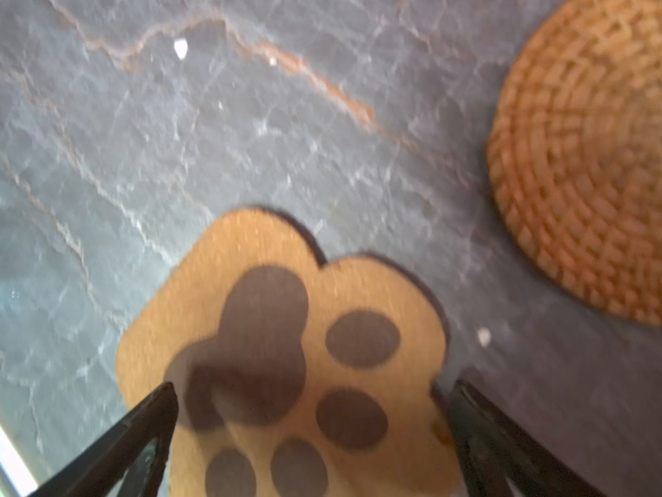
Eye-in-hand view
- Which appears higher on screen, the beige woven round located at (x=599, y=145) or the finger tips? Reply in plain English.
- The beige woven round located at (x=599, y=145) is higher in the photo.
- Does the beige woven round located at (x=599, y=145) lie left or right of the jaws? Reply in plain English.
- In the photo, the beige woven round located at (x=599, y=145) is found to the right of the gripper.
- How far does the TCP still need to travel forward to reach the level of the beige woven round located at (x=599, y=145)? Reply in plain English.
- To be level with the beige woven round located at (x=599, y=145), the gripper must still advance 30 mm.
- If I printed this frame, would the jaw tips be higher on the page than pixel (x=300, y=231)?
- No.
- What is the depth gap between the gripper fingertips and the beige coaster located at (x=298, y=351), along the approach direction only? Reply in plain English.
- To be level with the beige coaster located at (x=298, y=351), the gripper must still advance 13 mm.
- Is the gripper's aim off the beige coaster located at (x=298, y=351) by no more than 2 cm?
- yes
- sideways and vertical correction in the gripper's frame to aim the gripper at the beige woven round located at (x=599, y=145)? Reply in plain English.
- In the end effector's frame, pointing the fingers straight at the beige woven round located at (x=599, y=145) calls for a shift of 94 mm to the right and 73 mm up.
